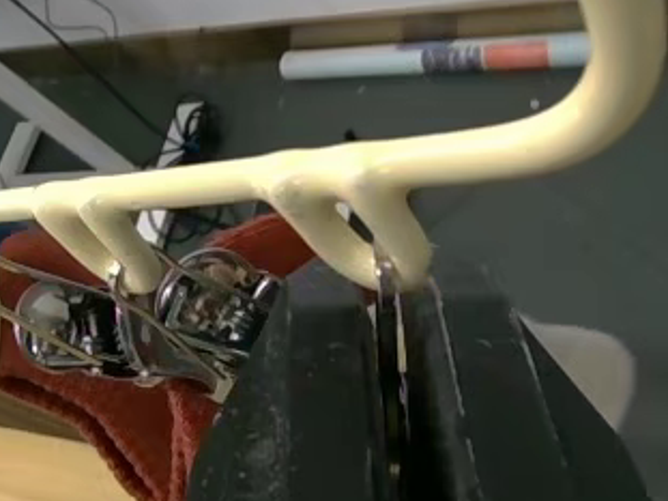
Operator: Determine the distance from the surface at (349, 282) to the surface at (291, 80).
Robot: 1.300 metres.
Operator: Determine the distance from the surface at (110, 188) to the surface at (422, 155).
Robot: 0.038 metres.
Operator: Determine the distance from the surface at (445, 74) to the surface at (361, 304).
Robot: 1.194 metres.
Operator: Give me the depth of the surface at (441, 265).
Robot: 0.083 metres.
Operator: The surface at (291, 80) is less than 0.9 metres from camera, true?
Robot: No.
